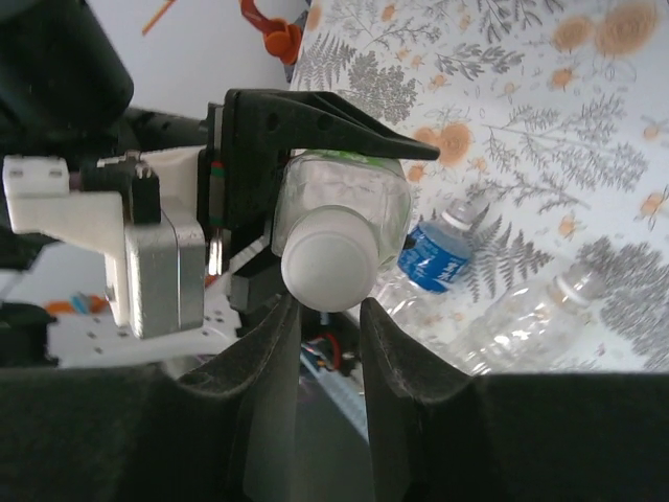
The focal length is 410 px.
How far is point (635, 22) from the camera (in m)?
0.32
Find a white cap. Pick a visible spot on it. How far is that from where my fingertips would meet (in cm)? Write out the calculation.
Where the fingertips would meet: at (331, 302), depth ≈ 14.9 cm
White cap: at (330, 253), depth ≈ 13.1 cm
Ahead = object depth - fingertip depth = 13.1 - 14.9 = -1.8 cm
Right of the fingertips ≈ 0.0 cm
Down from the fingertips ≈ -1.8 cm
Straight-line distance = sqrt(ahead^2 + right^2 + down^2) = sqrt((-1.8)^2 + 0.0^2 + (-1.8)^2) = 2.5 cm
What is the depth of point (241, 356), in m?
0.09
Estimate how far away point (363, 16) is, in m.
0.57
